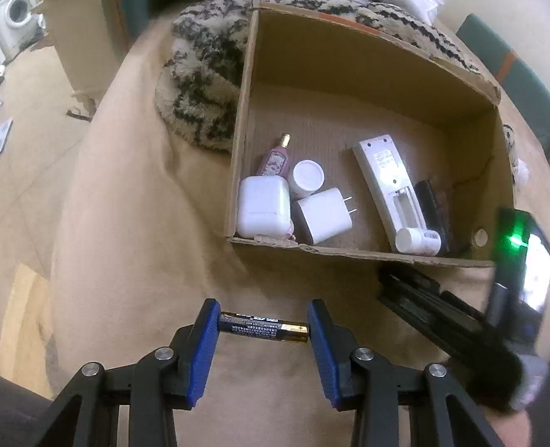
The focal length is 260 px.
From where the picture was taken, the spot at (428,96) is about 230 mm away.
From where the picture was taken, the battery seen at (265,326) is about 107 mm away.
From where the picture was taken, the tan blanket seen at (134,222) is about 211 mm away.
